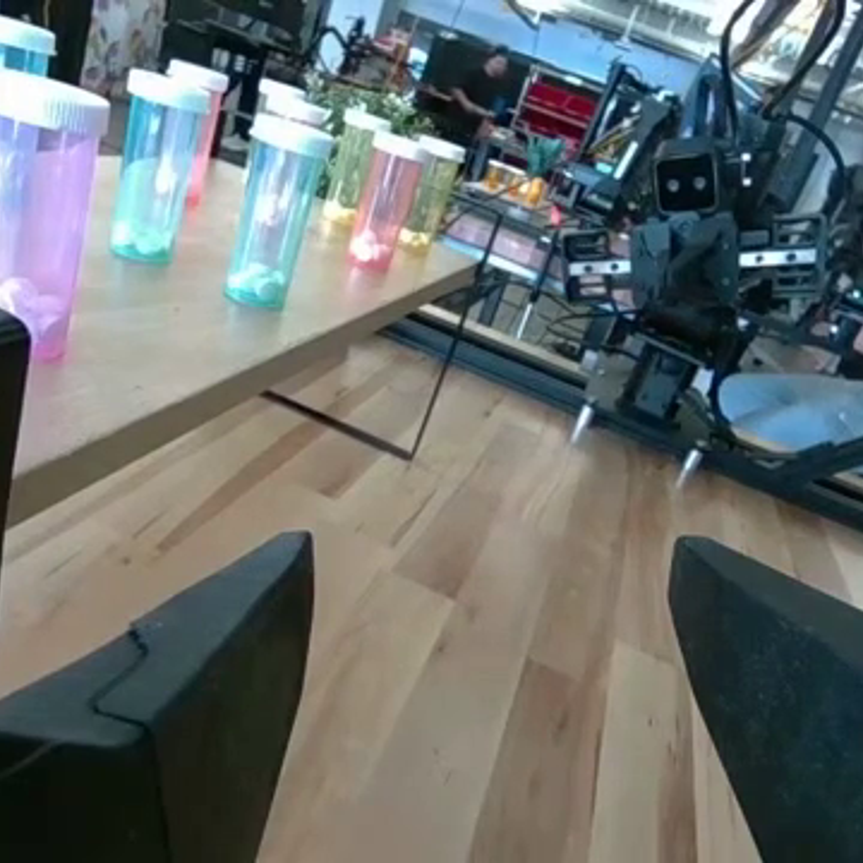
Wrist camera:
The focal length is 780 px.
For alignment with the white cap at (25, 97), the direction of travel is left.
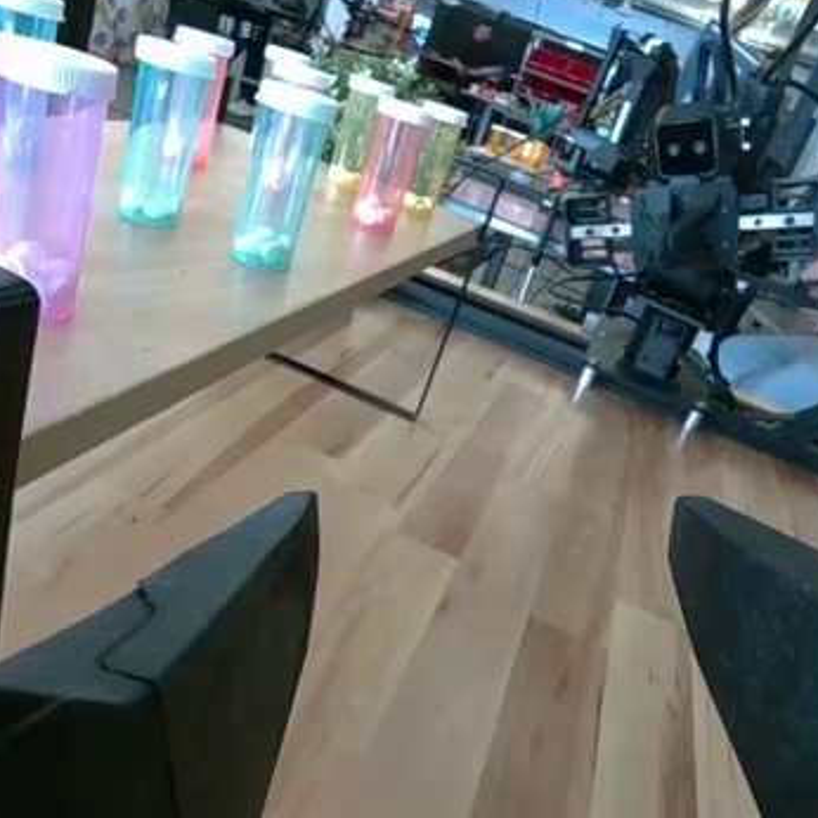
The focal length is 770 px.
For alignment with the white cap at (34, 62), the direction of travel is left.
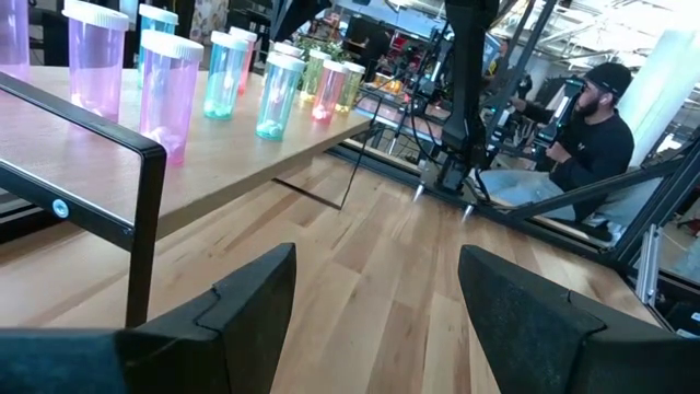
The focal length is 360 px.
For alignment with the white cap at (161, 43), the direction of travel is left.
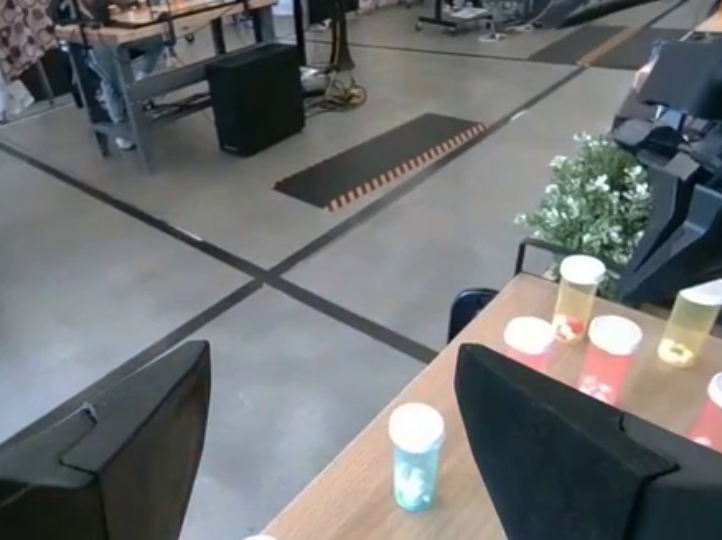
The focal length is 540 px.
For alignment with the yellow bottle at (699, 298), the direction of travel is right.
